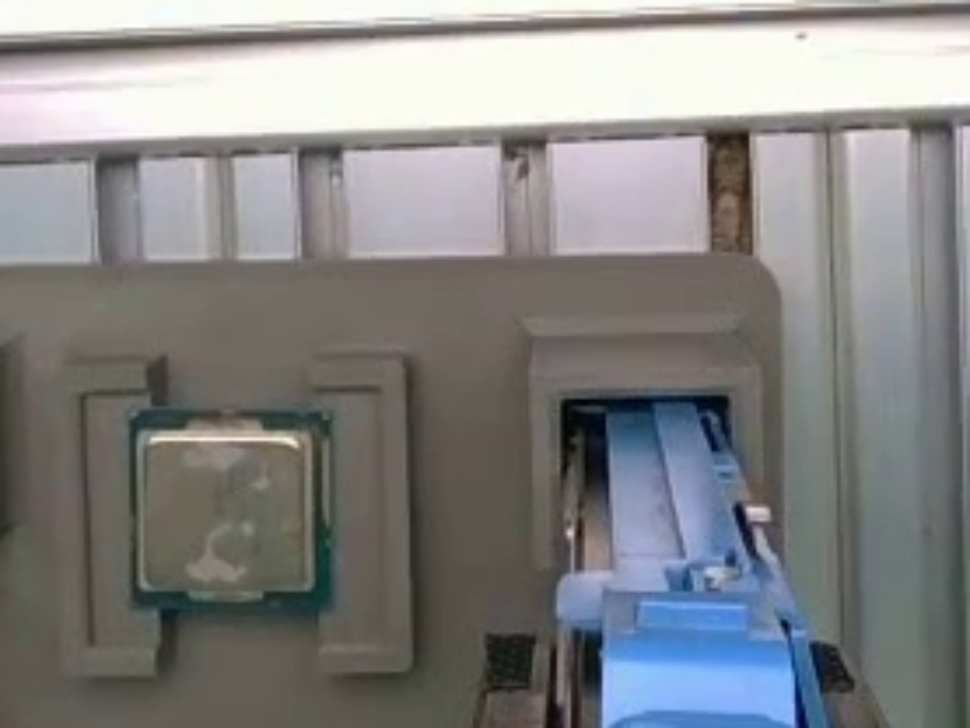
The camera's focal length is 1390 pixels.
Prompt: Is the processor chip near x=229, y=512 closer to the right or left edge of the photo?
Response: left

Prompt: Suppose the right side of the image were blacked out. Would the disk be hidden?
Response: yes

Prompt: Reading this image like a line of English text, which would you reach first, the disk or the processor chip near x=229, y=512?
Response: the processor chip

